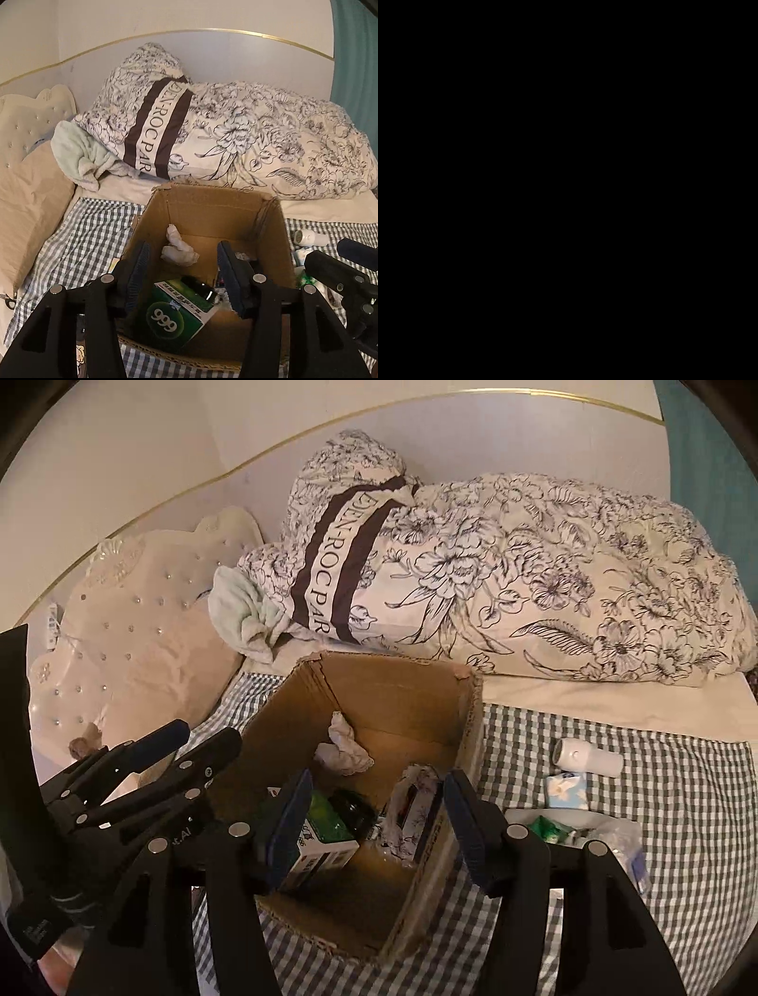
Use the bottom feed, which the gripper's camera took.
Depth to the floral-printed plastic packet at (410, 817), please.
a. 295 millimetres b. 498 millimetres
a. 295 millimetres
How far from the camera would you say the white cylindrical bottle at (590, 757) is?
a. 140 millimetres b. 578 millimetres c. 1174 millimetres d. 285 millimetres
d. 285 millimetres
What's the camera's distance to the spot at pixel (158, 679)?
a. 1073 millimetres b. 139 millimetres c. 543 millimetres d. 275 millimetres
c. 543 millimetres
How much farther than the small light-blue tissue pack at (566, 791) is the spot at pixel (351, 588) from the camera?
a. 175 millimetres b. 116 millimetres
a. 175 millimetres
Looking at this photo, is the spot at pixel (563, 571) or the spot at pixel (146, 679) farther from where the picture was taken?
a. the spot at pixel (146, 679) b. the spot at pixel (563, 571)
a. the spot at pixel (146, 679)
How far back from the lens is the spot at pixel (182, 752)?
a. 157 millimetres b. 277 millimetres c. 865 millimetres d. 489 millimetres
d. 489 millimetres
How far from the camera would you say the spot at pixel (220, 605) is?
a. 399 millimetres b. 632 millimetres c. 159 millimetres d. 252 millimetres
b. 632 millimetres
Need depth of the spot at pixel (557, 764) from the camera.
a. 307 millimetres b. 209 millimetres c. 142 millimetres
a. 307 millimetres
